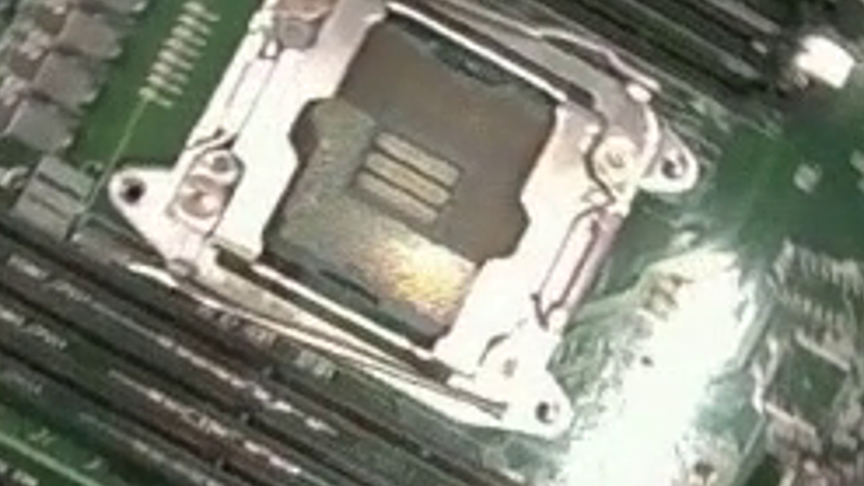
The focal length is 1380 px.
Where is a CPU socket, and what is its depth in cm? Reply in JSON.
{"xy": [411, 173], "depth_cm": 27.9}
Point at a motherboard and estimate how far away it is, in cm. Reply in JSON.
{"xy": [285, 190], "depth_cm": 27.6}
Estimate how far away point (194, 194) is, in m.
0.274
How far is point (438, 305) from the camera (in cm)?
27.7
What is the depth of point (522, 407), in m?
0.279
